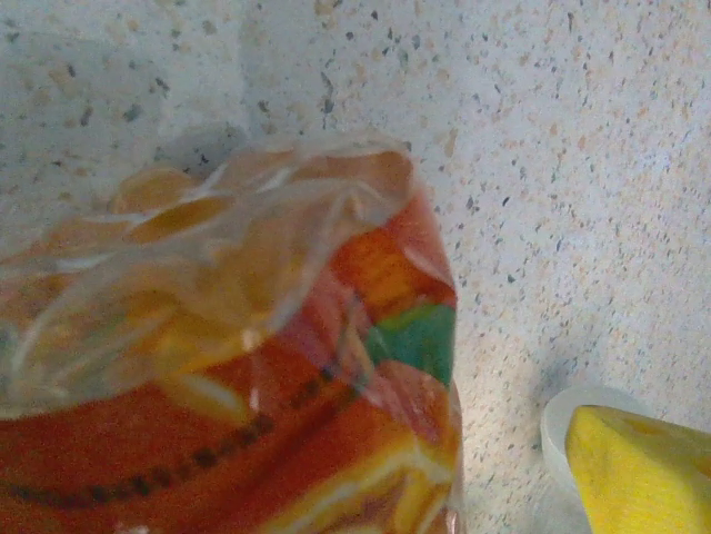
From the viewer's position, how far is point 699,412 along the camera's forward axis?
0.999 ft

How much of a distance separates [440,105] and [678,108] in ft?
0.416

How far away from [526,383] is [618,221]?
0.075m

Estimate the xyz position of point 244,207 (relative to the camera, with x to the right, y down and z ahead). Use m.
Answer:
(-0.019, -0.010, 0.073)

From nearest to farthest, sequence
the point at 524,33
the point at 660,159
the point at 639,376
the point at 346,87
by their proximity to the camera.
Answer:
the point at 346,87
the point at 524,33
the point at 660,159
the point at 639,376

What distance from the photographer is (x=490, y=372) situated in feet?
0.516

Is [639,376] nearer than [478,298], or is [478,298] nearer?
[478,298]

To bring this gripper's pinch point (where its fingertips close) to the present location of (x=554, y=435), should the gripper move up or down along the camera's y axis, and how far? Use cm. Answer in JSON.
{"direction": "down", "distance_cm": 2.9}

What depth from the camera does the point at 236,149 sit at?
0.088 meters

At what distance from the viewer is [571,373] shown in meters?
0.190

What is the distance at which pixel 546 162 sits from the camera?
140 millimetres

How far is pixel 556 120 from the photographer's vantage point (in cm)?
13.7

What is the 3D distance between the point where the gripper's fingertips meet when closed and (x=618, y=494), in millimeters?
49

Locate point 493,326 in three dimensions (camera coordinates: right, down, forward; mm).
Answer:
(48, 21, 151)

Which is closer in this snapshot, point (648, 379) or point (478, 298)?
point (478, 298)

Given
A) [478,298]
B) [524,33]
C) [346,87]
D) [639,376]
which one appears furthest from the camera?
[639,376]

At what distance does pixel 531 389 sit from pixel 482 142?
0.107 meters

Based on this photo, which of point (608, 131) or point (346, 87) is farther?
point (608, 131)

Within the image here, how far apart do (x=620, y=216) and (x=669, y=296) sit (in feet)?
0.266

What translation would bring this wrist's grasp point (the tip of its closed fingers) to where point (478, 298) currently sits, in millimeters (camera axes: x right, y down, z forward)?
(39, -24, 49)

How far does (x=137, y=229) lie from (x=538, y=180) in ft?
0.395

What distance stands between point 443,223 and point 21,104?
0.319 feet

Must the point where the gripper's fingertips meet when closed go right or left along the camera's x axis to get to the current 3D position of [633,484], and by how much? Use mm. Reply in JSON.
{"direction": "right", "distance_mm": 45}

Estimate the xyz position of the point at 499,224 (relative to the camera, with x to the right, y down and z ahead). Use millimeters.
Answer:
(46, -13, 137)

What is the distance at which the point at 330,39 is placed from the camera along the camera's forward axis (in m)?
0.092

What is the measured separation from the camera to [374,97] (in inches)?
3.99

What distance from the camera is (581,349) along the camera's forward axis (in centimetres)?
18.9
